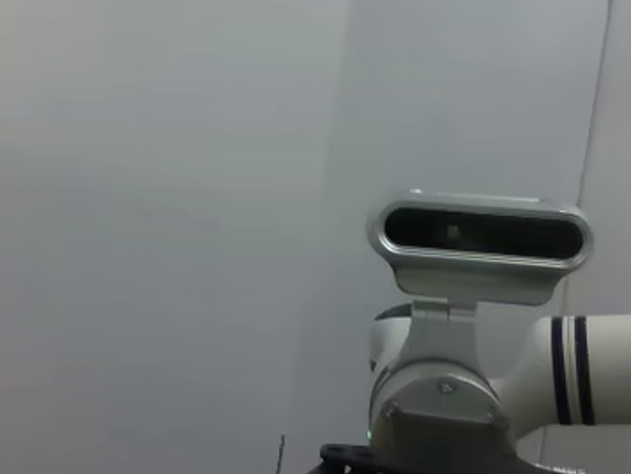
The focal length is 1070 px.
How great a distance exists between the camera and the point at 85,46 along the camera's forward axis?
2.956ft

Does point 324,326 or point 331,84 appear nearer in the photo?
point 331,84

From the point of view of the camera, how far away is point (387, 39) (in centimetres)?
150.1

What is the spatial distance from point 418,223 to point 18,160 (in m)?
0.522

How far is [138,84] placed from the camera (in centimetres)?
90.7

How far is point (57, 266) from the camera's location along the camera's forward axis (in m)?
0.895

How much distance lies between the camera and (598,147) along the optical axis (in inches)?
59.18

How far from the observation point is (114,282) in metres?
0.902

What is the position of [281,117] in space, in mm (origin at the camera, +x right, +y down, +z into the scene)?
(-28, -103, 924)

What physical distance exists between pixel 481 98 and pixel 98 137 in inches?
29.04

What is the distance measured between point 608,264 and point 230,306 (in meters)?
0.749

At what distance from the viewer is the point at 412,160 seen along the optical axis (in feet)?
4.934

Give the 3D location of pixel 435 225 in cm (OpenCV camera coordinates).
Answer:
(5.0, -0.5, 46.3)

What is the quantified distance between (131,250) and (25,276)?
0.301ft

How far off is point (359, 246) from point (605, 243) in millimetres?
326

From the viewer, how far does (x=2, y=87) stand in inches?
35.07

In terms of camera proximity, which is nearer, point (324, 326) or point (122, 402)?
point (122, 402)

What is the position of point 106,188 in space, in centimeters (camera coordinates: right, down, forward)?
(-17.7, -4.1, 90.2)

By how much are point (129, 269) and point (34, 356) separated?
4.23 inches

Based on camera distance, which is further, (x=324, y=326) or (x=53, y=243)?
(x=324, y=326)

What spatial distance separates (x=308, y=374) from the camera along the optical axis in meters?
1.489
